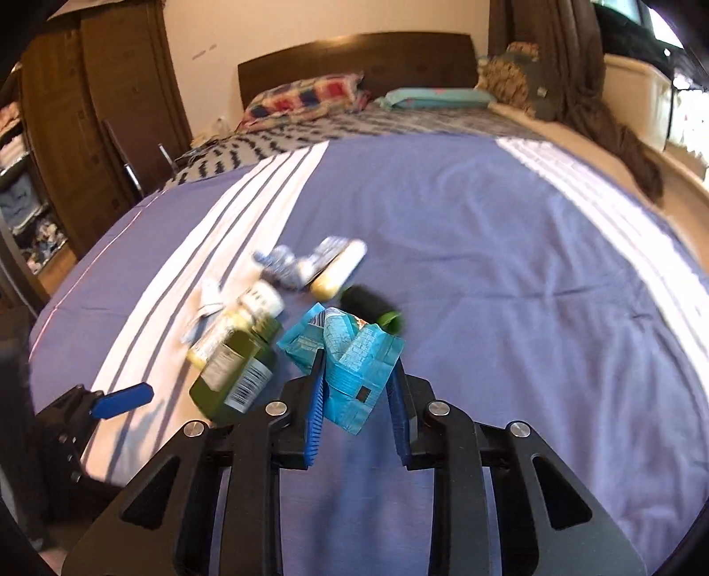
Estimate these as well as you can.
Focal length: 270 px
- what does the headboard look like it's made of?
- it looks like dark wood.
- Distance of the crumpled teal wrapper at x=350, y=355 from the lens? In inches, please.
- 4.2 inches
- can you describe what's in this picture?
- a black gripper is holding a crumpled teal wrapper above a bed with a blue and white striped sheet, with a few bottles and other small items lying nearby.
- Do you think point x=159, y=272 or point x=455, y=477 is closer to the camera?
- Point x=455, y=477
- What depth would a depth sensor at the camera report for point x=122, y=325? In inches, please.
- 10.2 inches
- From the camera, how far is point x=494, y=343? In inches, please.
- 6.9 inches
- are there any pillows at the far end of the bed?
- yes, there are pillows up by the headboard.
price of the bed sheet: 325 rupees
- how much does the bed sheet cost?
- 325 rupees
